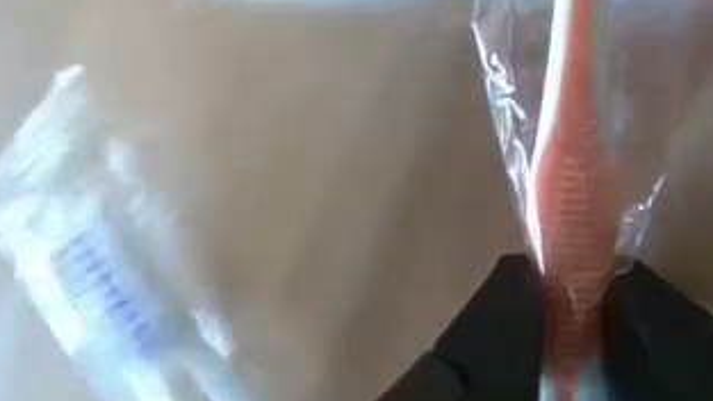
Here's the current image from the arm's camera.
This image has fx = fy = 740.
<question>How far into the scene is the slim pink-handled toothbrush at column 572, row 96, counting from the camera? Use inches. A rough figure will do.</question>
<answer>4 inches</answer>
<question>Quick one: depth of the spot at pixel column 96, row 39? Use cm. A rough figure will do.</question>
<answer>15 centimeters</answer>
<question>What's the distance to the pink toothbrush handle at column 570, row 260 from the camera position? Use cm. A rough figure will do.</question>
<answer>10 centimeters</answer>
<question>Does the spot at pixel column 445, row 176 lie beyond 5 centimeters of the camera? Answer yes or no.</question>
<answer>yes</answer>
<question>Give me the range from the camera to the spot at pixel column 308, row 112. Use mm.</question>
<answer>125 millimeters</answer>
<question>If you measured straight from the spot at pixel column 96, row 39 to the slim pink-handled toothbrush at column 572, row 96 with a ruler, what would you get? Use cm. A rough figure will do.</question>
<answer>9 centimeters</answer>
